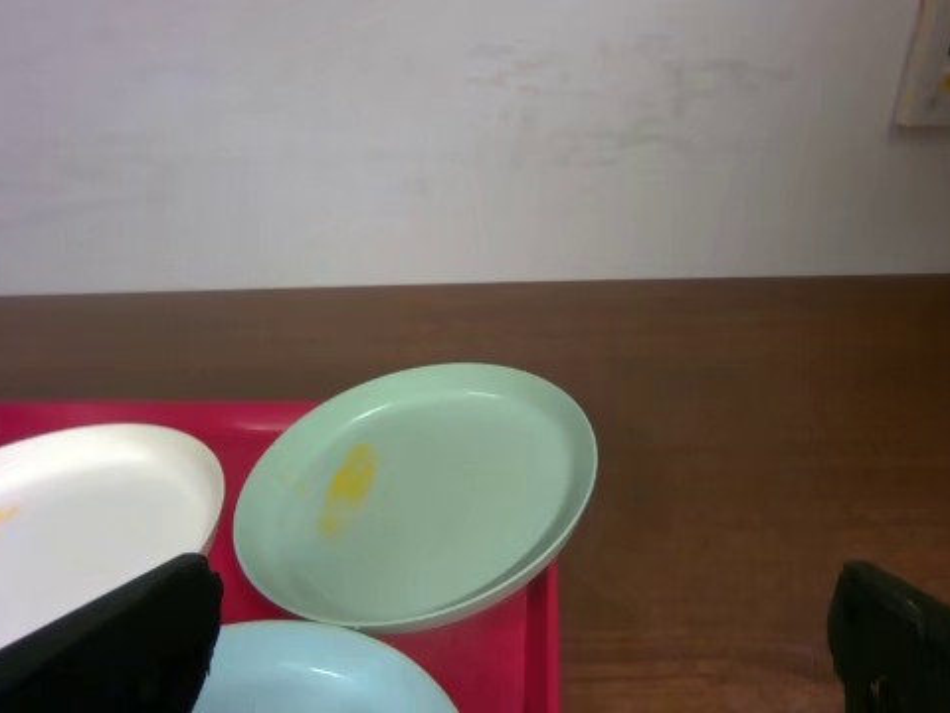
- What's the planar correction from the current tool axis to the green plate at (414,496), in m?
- 0.059 meters to the left, 0.143 meters down.
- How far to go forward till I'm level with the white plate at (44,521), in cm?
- About 20.3 centimeters.
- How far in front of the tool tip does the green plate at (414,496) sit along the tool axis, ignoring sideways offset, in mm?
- About 213 millimeters.
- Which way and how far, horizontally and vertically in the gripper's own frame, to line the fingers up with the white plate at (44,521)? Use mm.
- 260 millimeters to the left, 155 millimeters down.
